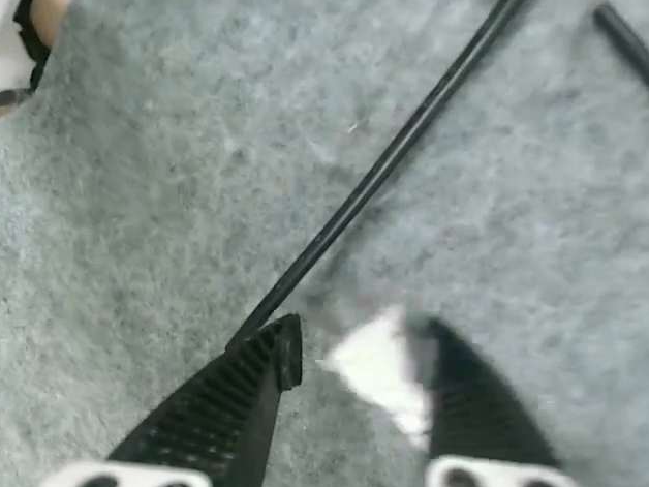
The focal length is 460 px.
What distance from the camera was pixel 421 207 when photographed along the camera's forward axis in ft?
0.42

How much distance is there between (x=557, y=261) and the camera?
0.12 metres

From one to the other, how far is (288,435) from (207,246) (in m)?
0.07

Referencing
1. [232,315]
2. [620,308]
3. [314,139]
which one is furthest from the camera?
[232,315]

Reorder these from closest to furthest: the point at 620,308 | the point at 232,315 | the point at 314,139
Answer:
the point at 620,308
the point at 314,139
the point at 232,315

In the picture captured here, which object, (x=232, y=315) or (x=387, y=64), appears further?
(x=232, y=315)

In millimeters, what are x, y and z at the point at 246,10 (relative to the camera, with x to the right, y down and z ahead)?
(-23, -68, 136)

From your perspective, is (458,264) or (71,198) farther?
(71,198)

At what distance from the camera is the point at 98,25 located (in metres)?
0.15

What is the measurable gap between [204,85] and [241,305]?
0.07 meters

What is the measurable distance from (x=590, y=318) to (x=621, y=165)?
38 millimetres

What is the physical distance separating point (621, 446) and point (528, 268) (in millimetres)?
52

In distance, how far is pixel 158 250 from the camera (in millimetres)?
163

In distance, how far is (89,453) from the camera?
19.4 cm

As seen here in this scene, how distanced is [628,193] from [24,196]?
7.92 inches

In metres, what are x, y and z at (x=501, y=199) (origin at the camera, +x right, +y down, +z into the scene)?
(0.046, -0.012, 0.120)

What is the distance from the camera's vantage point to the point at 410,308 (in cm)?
13.4

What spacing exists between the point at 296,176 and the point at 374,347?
57 mm

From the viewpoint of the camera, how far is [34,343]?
19.4 cm

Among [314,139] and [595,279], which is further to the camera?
[314,139]

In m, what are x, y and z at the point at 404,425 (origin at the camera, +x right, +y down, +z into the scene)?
(0.024, 0.055, 0.141)

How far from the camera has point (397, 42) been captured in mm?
123

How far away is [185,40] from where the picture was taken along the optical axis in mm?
145
